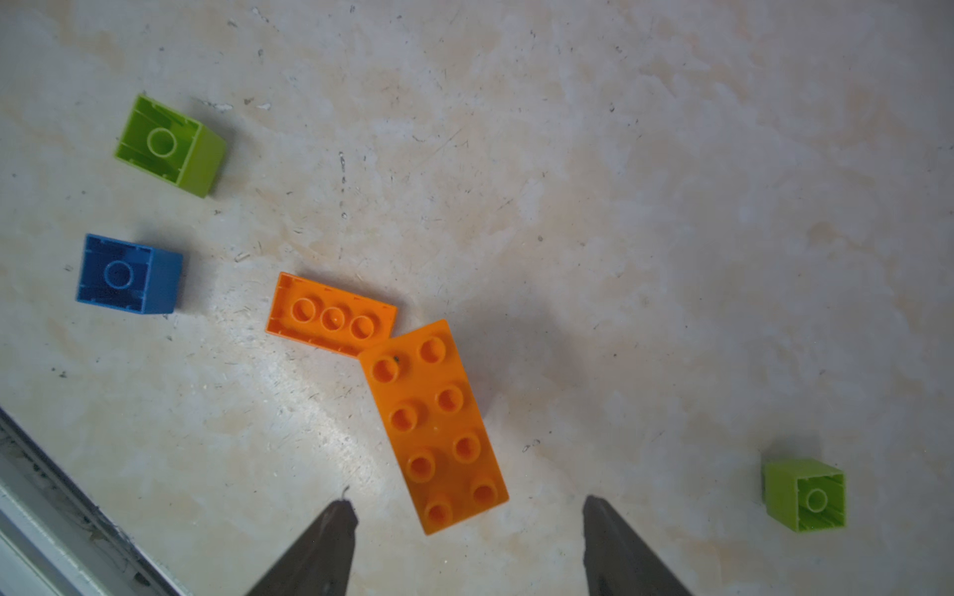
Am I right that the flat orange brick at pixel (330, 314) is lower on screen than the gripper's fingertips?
no
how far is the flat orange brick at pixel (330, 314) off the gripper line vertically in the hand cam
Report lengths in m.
up 0.007
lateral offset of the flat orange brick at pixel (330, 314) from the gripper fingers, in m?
left 0.078
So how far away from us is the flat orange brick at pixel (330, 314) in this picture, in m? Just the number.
0.184
